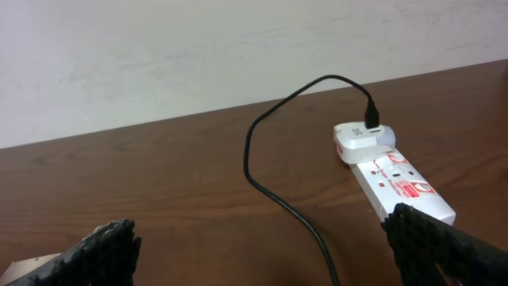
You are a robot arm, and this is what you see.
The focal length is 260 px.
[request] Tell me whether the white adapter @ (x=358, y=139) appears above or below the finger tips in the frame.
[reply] The white adapter @ (x=358, y=139) appears above the finger tips in the frame.
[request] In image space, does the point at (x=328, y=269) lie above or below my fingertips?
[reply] The point at (x=328, y=269) appears below the fingertips in the photo.
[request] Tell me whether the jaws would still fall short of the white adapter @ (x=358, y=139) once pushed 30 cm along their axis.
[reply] No
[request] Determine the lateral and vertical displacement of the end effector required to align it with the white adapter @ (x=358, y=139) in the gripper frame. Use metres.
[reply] Go 0.134 m right and 0.061 m down.
